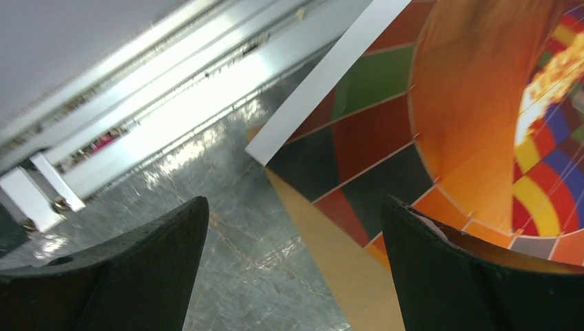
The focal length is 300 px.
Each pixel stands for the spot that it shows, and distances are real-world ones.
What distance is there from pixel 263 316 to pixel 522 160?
205 mm

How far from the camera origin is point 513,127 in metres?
0.19

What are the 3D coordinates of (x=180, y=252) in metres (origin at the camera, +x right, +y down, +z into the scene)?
(-0.044, 0.033, 0.113)

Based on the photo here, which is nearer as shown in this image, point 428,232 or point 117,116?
point 428,232

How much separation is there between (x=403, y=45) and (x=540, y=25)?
8.4cm

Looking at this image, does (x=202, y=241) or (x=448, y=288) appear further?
(x=202, y=241)

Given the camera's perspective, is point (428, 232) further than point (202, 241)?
No

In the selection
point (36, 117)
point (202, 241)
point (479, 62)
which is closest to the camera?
point (202, 241)

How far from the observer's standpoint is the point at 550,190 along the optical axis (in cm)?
19.7

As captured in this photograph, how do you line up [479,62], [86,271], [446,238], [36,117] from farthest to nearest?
[36,117] > [479,62] > [446,238] > [86,271]

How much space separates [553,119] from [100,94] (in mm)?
295

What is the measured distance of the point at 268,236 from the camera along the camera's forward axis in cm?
20.1

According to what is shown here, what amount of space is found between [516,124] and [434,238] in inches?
5.73

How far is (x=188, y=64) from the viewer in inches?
7.67

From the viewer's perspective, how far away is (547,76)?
182mm

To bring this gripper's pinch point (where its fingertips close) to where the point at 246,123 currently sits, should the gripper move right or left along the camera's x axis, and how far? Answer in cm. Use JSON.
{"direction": "left", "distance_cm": 2.9}

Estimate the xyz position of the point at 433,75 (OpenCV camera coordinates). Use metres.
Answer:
(0.082, -0.055, 0.178)

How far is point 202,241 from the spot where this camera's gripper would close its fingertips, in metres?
0.05

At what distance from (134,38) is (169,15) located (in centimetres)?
2.7

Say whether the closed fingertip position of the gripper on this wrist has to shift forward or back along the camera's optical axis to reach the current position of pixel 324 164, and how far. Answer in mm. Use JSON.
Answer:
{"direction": "forward", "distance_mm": 36}

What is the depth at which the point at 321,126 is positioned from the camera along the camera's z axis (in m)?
0.18

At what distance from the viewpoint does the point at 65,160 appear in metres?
0.20

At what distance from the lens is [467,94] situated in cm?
18.2

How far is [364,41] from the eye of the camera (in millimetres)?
168

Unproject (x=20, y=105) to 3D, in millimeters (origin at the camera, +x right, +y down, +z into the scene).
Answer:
(-184, -41, 196)

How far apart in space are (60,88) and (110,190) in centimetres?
7.7

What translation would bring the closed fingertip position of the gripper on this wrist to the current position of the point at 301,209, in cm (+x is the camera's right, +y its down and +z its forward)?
(0.5, 1.0, 4.4)
